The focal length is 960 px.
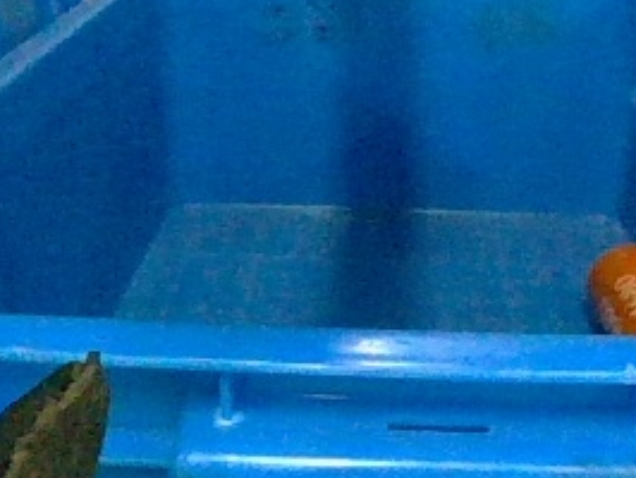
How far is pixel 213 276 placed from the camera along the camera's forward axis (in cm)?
55.7

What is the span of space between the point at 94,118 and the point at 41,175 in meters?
0.077

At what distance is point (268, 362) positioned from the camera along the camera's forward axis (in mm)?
182

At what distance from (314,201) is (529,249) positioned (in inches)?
5.61

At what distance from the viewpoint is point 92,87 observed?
45.2 cm

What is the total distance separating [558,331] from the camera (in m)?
0.505

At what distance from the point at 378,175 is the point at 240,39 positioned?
124 mm

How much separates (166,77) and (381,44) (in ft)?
0.436

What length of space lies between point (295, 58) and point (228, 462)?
429mm

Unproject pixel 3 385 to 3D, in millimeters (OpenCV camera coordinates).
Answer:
(-62, 29, 195)

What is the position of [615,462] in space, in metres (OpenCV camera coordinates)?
(0.057, 0.043, 0.184)

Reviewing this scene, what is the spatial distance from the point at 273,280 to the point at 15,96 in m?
0.225

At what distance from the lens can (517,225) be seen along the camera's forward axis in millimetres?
606

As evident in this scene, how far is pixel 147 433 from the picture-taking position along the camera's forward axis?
0.200 m

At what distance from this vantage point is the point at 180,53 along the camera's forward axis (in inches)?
23.01

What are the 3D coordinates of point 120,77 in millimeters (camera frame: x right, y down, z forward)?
(-103, -85, 503)

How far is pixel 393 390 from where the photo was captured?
190mm

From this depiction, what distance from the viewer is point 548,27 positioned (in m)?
0.569
